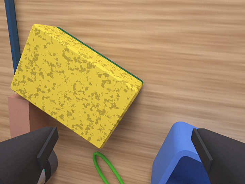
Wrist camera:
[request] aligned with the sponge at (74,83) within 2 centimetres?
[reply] No.
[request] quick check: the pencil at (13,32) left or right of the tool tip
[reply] left
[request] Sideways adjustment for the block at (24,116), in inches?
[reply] 4.1 left
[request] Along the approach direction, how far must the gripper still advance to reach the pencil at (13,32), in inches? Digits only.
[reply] 4.6
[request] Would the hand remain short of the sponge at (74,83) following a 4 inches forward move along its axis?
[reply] No.
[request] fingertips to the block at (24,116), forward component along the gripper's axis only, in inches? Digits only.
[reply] 2.8
